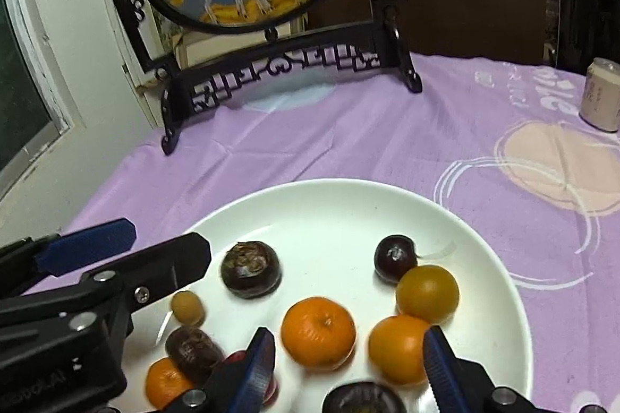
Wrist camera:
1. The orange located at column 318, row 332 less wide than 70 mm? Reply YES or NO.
YES
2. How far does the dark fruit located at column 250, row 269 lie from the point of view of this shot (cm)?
20.5 cm
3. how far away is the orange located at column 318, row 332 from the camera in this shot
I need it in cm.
15.9 cm
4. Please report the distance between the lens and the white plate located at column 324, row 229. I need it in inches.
9.5 in
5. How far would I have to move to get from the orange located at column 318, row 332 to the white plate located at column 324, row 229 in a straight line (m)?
0.100 m
